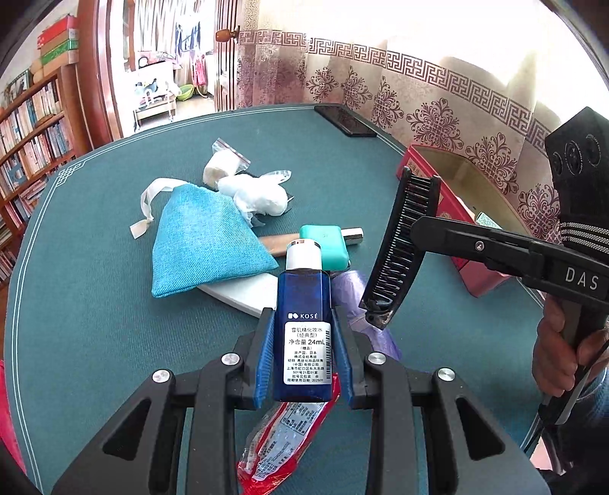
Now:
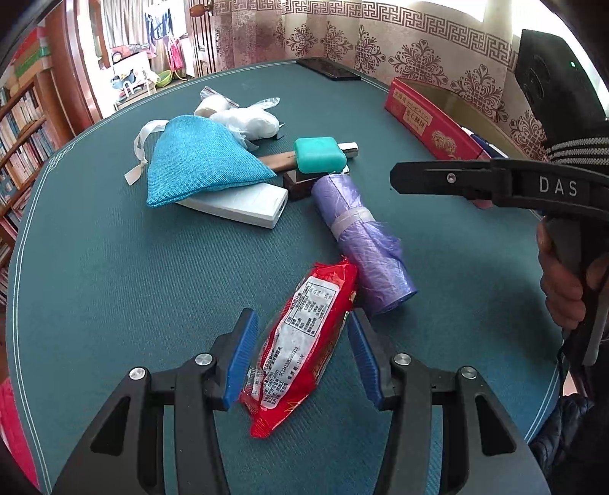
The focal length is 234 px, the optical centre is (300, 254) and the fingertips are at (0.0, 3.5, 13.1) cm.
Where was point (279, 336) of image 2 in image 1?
[275, 433]
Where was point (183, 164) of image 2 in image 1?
[187, 254]
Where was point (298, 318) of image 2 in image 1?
[292, 419]
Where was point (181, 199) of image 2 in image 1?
[184, 290]
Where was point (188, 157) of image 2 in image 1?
[193, 246]
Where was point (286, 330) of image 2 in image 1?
[281, 429]
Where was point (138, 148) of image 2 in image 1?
[145, 203]
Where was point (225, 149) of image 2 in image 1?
[230, 237]
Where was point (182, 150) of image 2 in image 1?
[187, 236]
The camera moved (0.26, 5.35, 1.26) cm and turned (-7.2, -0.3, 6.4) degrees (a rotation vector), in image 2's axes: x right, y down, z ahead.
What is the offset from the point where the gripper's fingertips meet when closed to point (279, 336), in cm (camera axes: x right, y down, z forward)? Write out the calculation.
Match in image 1: (275, 433)
Lens distortion: too large to triangulate
Depth by eye ≈ 11.2 cm
Right of the camera ≈ -1.0 cm
Down from the camera ≈ 4.1 cm
From the fingertips = (right, down, depth) − fingertips = (-1.0, 4.1, 11.2) − (0.0, 3.5, 13.1) = (-1.0, 0.6, -1.9) cm
Between the fingers? yes
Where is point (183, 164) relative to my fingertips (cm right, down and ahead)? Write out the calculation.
Match in image 1: (187, 254)
Lens distortion: too large to triangulate
Depth by eye ≈ 14.3 cm
Right of the camera ≈ -8.4 cm
Down from the camera ≈ -6.4 cm
From the fingertips = (right, down, depth) − fingertips = (-8.4, -6.4, 14.3) − (0.0, 3.5, 13.1) = (-8.4, -9.9, 1.2) cm
Between the fingers? no
